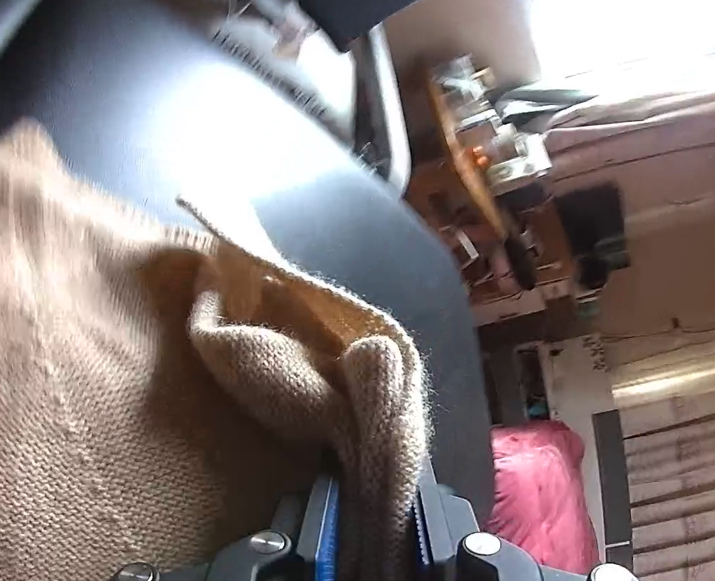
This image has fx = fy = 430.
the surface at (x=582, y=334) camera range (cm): 251.8
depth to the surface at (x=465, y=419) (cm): 68.5
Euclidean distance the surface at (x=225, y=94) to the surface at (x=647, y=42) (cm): 167.4
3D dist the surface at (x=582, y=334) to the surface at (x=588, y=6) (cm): 203.0
